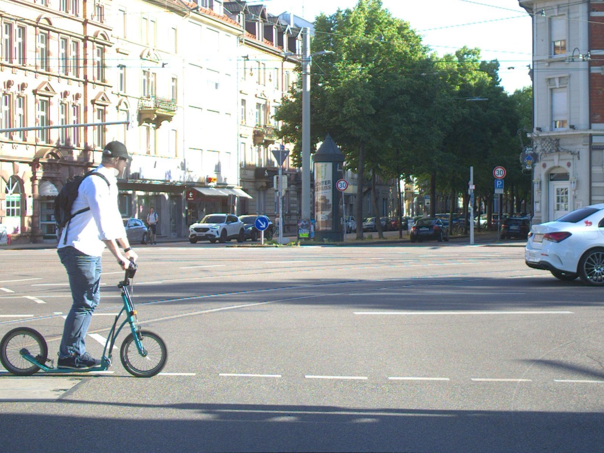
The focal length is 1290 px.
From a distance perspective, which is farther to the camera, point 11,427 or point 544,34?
point 544,34

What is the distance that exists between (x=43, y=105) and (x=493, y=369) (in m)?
58.5

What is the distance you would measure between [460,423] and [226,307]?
29.0 ft

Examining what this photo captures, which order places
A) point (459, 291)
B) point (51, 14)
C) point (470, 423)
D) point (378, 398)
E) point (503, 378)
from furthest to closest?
point (51, 14)
point (459, 291)
point (503, 378)
point (378, 398)
point (470, 423)

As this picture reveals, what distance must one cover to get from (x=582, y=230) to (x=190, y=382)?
12994mm

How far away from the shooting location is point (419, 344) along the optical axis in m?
13.4

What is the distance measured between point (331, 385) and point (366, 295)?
31.2ft

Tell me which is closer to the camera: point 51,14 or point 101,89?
point 51,14

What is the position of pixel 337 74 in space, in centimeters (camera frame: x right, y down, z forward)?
(185, -791, 6759)

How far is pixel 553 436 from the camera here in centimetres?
848

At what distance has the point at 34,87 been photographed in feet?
218

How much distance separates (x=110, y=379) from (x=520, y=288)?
12231 millimetres

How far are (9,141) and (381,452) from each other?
5837cm

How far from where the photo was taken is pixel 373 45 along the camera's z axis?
6777 centimetres

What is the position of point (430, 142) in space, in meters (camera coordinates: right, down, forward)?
(6.89, -4.50, 69.56)

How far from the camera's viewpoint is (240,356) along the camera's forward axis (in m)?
12.2

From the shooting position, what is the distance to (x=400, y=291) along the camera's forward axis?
20986mm

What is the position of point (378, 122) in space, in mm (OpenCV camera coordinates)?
(4025, -5481, 68519)

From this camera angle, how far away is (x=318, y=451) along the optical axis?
7.87m

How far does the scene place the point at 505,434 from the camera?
8571 mm

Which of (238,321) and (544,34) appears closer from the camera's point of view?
(238,321)

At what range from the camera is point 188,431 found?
331 inches

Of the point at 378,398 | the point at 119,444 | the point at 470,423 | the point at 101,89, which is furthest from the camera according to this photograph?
the point at 101,89
